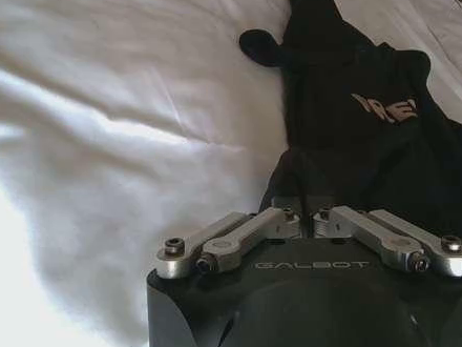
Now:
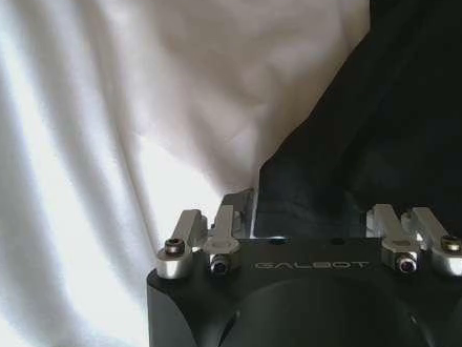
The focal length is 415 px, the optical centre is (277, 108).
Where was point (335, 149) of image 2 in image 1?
out of view
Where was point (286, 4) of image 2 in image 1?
[197, 188]
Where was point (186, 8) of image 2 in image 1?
[81, 204]
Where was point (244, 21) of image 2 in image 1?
[147, 214]
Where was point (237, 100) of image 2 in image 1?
[125, 333]
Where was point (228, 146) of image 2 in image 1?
out of view
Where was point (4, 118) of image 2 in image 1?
out of view
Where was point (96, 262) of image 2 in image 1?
out of view
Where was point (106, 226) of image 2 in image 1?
out of view
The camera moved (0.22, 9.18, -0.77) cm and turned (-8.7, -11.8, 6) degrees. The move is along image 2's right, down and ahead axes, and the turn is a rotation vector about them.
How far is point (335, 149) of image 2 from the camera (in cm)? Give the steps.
Same point in image 1: out of view, so can't triangulate
Depth ≈ 24.8 cm
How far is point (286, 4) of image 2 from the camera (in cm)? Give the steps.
Same point in image 1: (197, 188)
Lens distortion: small
With the camera's turn undone = (197, 188) rotated by (8.7, 11.8, -6) degrees = (289, 126)
Disparity in y = 126 − 4 = 122 px
Pixels from centre = 126 − 108 = 18 px
Depth = (focal length × move down − pixels from centre × move ahead) ÷ disparity = (415 × 9.18 − 18 × (-0.77)) ÷ 122 = (3809.7 − (-13.86)) ÷ 122 = 3823.56 ÷ 122 = 31.3 cm
